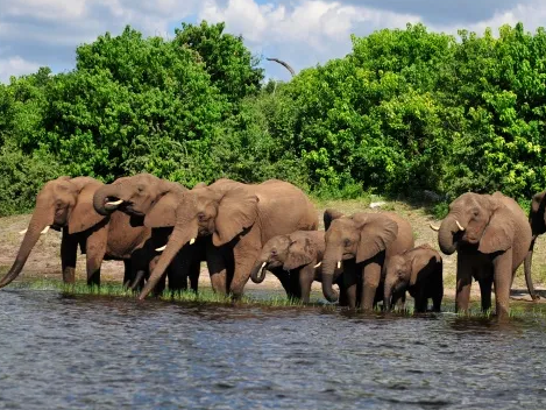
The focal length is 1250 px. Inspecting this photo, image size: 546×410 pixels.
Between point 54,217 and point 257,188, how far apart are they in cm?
419

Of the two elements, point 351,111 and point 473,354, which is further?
point 351,111

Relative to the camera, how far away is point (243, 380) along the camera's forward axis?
15.2m

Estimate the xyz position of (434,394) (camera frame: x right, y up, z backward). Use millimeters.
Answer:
(1885, -2206, -14488)

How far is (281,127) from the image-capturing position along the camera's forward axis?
150 ft

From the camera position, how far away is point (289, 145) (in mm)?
45081

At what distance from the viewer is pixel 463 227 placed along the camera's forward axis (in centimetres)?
2150

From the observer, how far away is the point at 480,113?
36698mm

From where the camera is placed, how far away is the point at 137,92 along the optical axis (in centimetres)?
4264

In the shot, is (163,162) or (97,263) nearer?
(97,263)

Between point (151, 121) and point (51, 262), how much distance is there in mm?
9165

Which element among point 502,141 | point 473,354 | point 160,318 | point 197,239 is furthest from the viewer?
point 502,141

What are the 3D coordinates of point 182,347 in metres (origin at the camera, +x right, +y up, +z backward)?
(-1.28, -2.02, -17.75)

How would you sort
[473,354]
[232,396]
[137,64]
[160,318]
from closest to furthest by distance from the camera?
[232,396] < [473,354] < [160,318] < [137,64]

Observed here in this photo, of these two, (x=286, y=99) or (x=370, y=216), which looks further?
(x=286, y=99)

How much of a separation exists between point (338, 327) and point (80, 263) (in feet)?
51.7

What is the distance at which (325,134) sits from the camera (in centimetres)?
4414

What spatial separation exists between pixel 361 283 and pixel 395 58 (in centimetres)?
2766

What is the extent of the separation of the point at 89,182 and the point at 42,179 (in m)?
14.8

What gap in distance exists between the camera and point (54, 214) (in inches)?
1012

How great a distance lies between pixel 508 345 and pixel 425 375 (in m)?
3.29

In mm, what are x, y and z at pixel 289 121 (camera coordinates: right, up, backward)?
(593, 3024, -45358)

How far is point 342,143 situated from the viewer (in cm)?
4358
